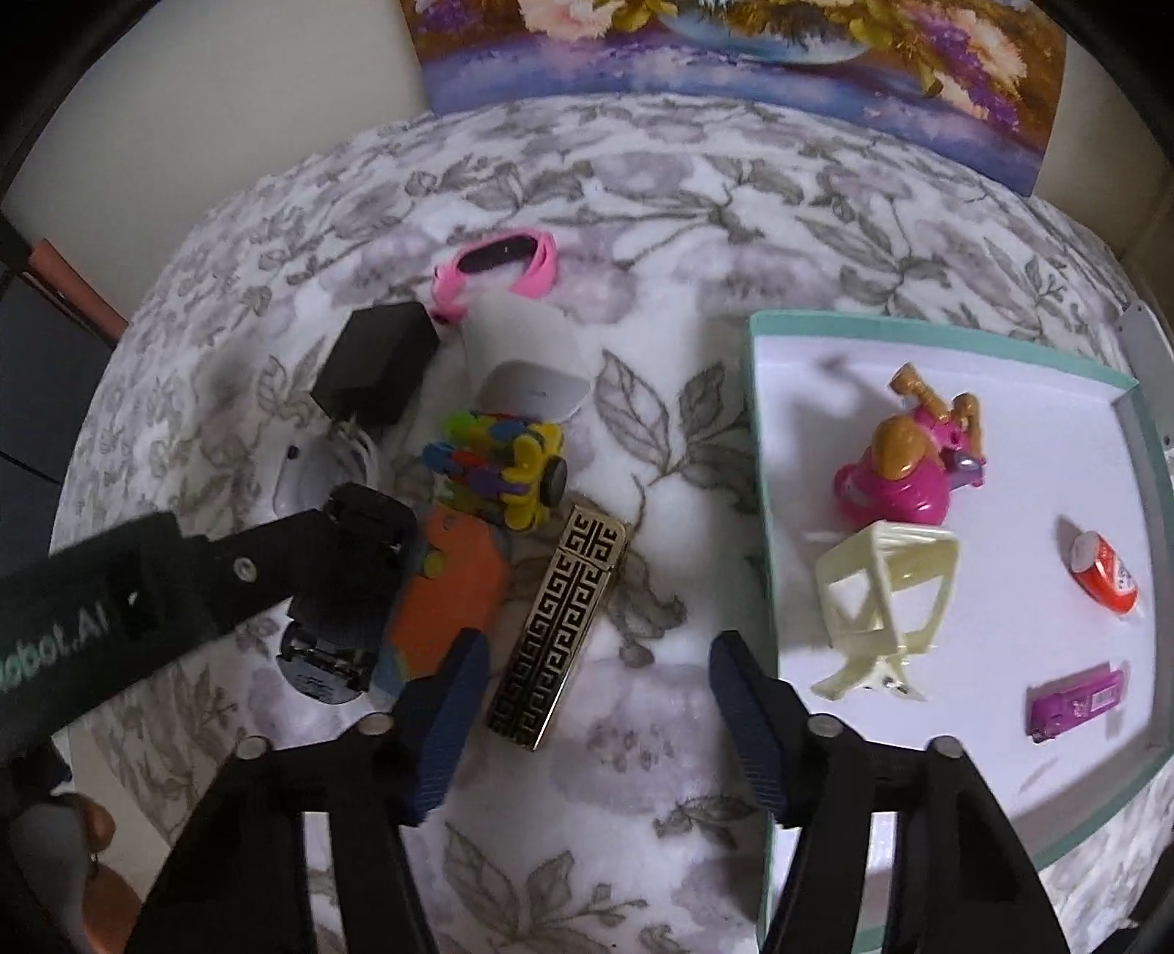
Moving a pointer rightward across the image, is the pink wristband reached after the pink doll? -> no
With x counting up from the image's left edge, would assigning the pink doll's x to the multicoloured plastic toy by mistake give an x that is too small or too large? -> too large
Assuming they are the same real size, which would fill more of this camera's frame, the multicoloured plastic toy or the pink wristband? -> the multicoloured plastic toy
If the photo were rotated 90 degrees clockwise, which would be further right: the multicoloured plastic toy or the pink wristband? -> the pink wristband
